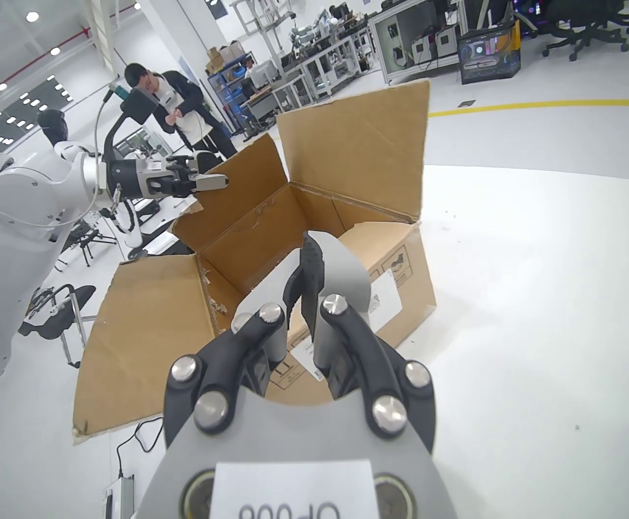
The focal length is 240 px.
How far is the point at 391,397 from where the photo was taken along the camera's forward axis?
59mm

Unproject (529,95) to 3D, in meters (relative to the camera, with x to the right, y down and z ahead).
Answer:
(1.752, -1.227, 1.644)

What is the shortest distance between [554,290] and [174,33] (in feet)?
24.113

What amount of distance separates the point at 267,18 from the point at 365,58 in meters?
2.167

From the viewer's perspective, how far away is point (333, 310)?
0.082m

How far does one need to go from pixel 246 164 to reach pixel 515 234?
430 millimetres

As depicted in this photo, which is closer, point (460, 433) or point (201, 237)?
point (460, 433)

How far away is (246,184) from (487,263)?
388 millimetres

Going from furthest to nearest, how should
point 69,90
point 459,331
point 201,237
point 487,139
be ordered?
point 69,90 → point 487,139 → point 201,237 → point 459,331

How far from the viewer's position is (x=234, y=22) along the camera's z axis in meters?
5.092

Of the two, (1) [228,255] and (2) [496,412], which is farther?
(1) [228,255]

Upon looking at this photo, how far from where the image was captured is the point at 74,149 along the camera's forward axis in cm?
158.0

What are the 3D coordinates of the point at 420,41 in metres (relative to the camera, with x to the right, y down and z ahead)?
(1.412, -2.577, 2.657)

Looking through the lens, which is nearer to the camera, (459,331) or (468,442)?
(468,442)

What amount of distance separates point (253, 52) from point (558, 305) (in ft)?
22.841

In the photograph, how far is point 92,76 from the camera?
211.36 inches

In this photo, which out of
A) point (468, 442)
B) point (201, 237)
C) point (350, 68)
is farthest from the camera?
point (350, 68)

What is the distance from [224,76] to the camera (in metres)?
5.192

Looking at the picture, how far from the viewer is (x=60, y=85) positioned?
5.102 m

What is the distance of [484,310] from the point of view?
0.963 feet

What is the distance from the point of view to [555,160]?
3.822ft

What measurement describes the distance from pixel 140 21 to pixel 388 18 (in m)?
5.997

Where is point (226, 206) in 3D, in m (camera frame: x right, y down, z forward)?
(-0.128, -0.074, 0.379)
